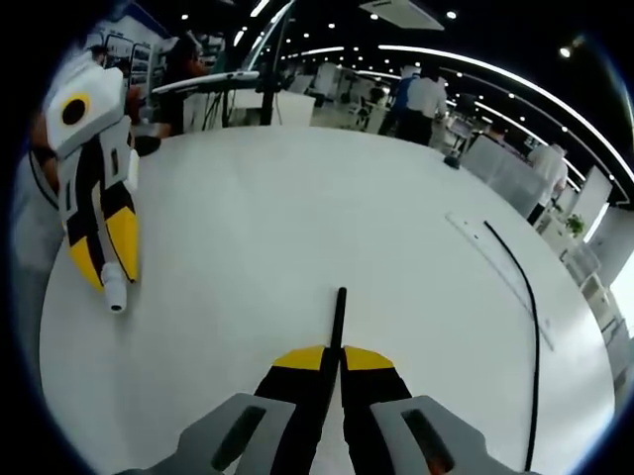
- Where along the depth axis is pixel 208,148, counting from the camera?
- 0.325 metres
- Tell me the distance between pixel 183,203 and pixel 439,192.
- 0.450 metres
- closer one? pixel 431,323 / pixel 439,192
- pixel 431,323
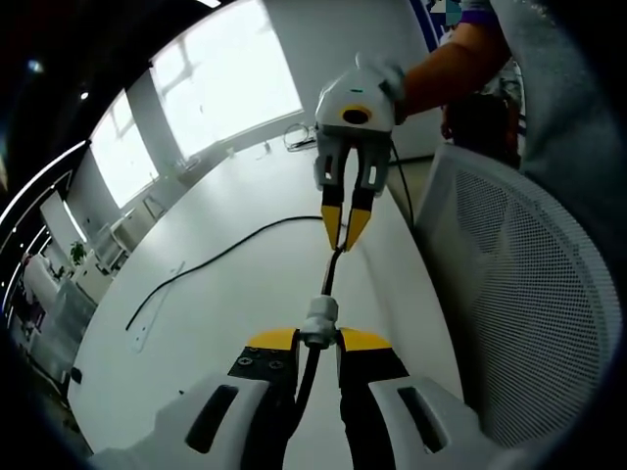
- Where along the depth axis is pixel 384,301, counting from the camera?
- 0.261 metres
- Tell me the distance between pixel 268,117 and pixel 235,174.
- 1.525 metres
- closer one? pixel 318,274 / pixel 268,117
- pixel 318,274
